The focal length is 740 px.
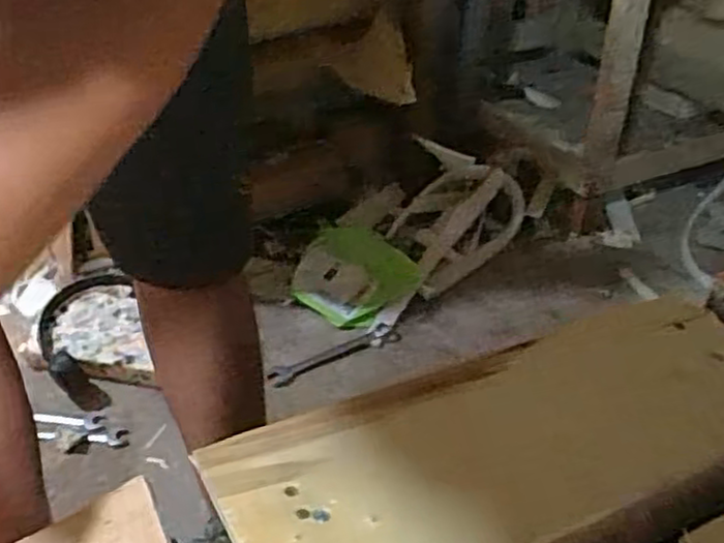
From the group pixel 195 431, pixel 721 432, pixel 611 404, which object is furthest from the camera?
pixel 195 431

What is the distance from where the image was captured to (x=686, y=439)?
1.897 feet

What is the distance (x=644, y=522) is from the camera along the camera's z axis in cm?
48.5

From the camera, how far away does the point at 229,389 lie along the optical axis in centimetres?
71.5

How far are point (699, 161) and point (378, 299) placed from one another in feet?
2.841

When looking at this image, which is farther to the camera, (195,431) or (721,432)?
(195,431)

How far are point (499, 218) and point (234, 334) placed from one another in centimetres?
76.7

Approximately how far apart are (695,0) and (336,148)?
1.002 meters

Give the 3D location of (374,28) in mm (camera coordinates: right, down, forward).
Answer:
(17, -396, 1237)

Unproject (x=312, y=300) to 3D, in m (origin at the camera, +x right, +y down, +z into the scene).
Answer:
(-0.087, 0.050, 1.257)

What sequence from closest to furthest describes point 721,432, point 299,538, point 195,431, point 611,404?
point 299,538 < point 721,432 < point 611,404 < point 195,431

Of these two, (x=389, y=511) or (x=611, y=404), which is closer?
(x=389, y=511)

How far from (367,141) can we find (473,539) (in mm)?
1034

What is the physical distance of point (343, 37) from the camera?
1.274m

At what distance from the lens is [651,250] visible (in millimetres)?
1451

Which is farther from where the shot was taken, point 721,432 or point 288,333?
point 288,333

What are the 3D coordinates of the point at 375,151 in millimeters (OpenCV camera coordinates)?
(21, -218, 1379)

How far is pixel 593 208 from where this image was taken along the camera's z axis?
4.683 ft

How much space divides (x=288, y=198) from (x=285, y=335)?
26.6 centimetres

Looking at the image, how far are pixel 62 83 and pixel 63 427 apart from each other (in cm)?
88.1

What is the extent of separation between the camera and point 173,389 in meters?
0.719

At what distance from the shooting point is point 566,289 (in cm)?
129.5

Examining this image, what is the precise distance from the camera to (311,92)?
1352mm
